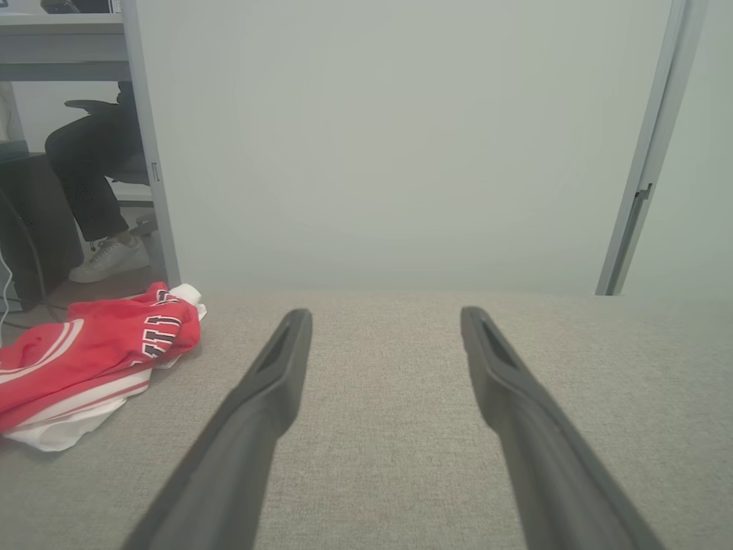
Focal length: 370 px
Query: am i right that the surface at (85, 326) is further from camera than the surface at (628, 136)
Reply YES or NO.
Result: NO
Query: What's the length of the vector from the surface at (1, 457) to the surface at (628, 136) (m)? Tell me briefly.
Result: Roughly 0.998 m in a straight line.
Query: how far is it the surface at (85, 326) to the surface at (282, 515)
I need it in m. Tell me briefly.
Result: About 0.258 m.
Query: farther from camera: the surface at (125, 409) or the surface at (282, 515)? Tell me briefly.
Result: Farther: the surface at (125, 409)
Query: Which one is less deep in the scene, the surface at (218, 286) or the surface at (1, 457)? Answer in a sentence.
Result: The surface at (1, 457) is the nearer one.
